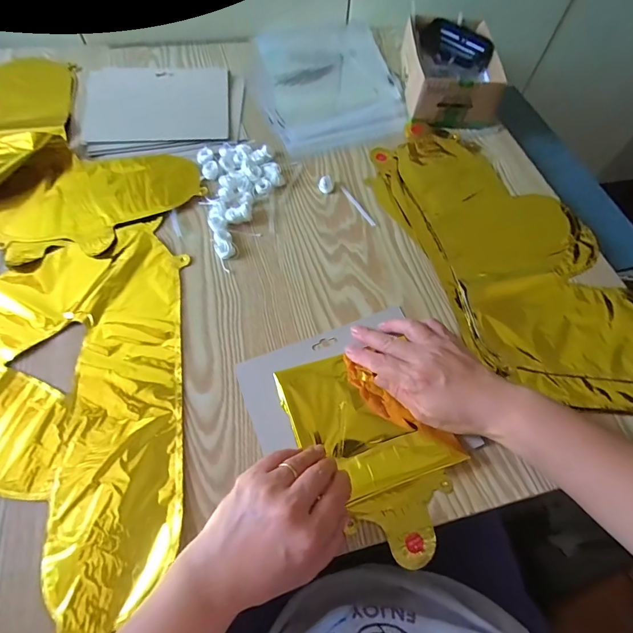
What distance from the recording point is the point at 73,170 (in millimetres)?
508

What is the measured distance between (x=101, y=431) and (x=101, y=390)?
40mm

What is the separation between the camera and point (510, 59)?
3.006 ft

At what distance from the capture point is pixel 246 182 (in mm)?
500

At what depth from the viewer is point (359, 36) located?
2.317ft

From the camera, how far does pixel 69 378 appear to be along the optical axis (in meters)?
0.368

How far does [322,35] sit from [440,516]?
2.628ft

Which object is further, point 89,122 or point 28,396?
point 89,122

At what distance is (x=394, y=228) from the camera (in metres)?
0.485

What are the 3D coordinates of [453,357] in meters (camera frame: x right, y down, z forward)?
(0.125, 0.038, 0.343)

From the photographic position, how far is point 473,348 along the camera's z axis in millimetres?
406

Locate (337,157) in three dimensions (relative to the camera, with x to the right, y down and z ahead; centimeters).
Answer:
(3.1, -23.2, 55.0)

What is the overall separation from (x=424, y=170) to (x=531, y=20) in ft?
2.120

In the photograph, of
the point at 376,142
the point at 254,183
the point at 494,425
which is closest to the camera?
the point at 494,425

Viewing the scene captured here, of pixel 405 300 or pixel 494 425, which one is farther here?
pixel 405 300

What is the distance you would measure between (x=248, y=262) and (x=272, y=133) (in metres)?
0.242

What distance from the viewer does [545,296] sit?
437 millimetres

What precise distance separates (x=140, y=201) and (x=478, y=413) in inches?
18.15

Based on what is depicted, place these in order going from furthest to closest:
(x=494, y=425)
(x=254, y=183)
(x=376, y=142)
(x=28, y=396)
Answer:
(x=376, y=142) > (x=254, y=183) > (x=28, y=396) > (x=494, y=425)

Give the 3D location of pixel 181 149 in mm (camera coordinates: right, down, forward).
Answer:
(-193, -237, 535)

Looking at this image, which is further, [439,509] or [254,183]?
[254,183]

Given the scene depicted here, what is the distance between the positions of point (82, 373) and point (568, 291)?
0.537 metres

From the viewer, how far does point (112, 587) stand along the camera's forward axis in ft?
0.939
